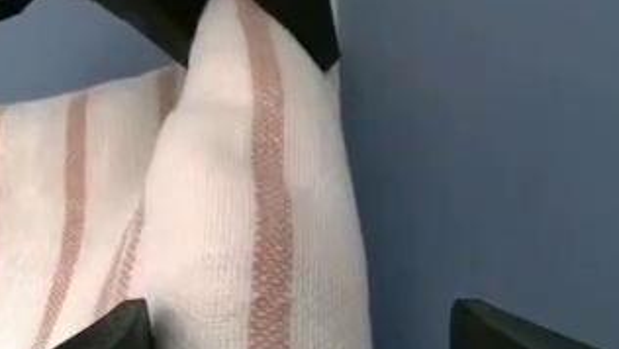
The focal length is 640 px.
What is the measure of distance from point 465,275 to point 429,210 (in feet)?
0.063

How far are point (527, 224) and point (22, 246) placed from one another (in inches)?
5.50

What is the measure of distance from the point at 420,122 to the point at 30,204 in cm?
12.0

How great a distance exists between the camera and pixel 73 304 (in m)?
0.165

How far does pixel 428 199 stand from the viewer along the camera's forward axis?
0.509ft

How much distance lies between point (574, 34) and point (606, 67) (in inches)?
0.57

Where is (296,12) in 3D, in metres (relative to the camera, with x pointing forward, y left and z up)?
(0.171, 0.004, 0.042)

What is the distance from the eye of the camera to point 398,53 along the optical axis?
0.189 metres

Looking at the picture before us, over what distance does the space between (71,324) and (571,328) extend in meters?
0.119

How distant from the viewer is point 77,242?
178 mm

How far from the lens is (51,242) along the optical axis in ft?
0.593

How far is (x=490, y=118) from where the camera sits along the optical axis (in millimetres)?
164

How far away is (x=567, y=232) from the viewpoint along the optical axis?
5.46 inches

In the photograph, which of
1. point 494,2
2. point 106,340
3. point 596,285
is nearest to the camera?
point 106,340

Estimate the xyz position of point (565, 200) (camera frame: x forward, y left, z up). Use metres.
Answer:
(0.144, -0.055, -0.006)

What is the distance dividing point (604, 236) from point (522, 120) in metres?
0.036

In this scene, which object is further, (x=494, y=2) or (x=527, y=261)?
(x=494, y=2)

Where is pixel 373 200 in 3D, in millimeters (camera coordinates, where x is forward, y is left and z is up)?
(160, -15, -7)

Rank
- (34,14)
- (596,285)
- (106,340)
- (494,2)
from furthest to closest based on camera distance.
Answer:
(34,14) → (494,2) → (596,285) → (106,340)

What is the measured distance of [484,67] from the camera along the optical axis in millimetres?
175

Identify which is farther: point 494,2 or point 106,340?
point 494,2

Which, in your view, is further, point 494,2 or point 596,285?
point 494,2

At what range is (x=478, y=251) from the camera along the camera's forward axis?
0.467 ft
